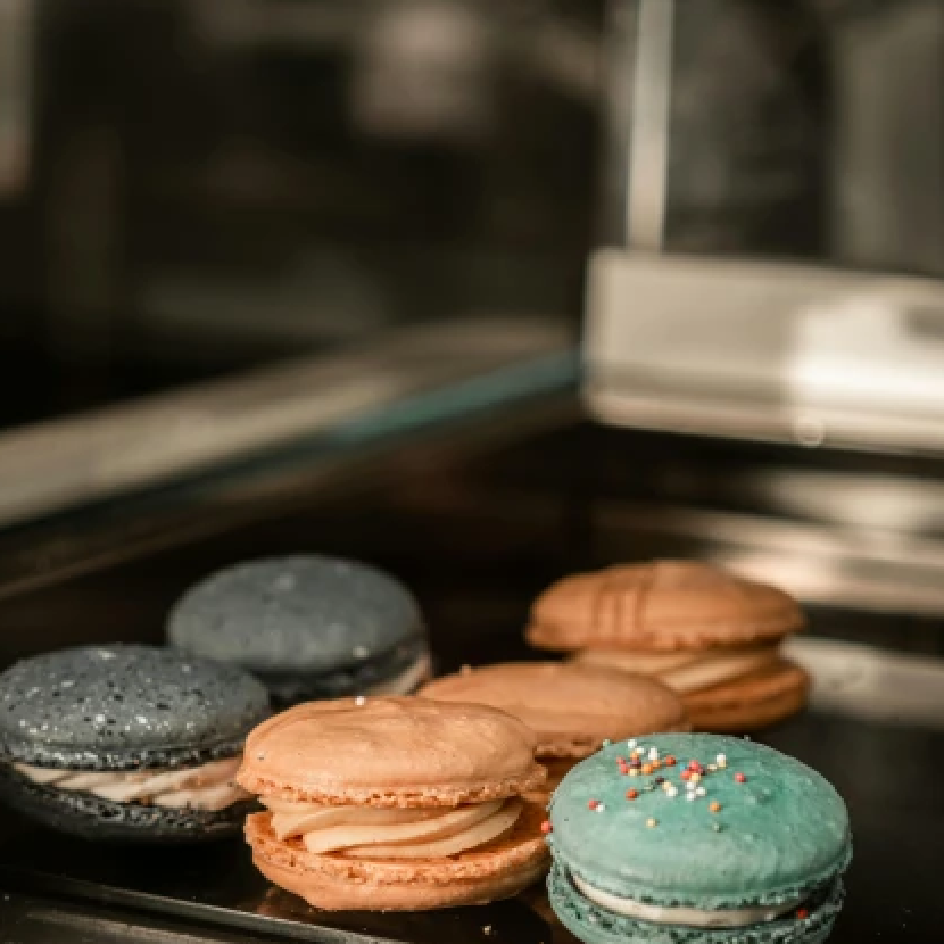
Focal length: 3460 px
The estimated depth of the teal macaron at (697, 856) from the camera is 52 cm.
The depth of the cream filling at (392, 829) is 55 cm.
The tan macaron at (394, 804) appears at a camera distance of 54 cm.
The teal macaron at (697, 856) and the cream filling at (392, 829) sit about 5 cm from each other.
The camera is separated from the macaron shell at (390, 754) by 55 cm.
The distance from the camera to the point at (788, 892) is 52 cm.
In the real scene, the tan macaron at (394, 804) and the point at (101, 726) are separated by 5 cm, point to point.
